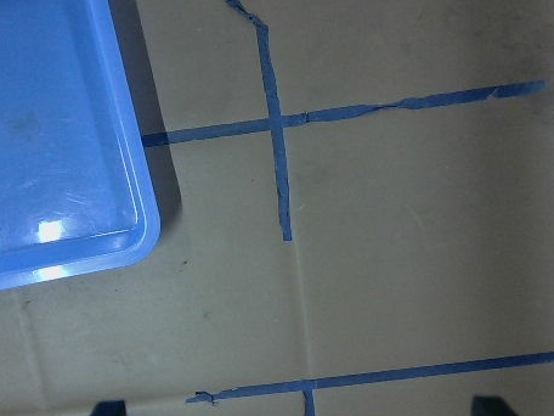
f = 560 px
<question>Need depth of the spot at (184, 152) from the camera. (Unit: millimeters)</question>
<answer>471</answer>
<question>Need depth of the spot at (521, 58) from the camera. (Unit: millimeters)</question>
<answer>458</answer>
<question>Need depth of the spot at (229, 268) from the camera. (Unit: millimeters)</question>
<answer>494</answer>
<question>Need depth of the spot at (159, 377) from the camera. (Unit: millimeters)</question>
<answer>517</answer>
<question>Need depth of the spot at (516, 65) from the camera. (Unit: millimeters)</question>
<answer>459</answer>
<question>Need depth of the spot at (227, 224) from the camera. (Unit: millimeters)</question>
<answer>485</answer>
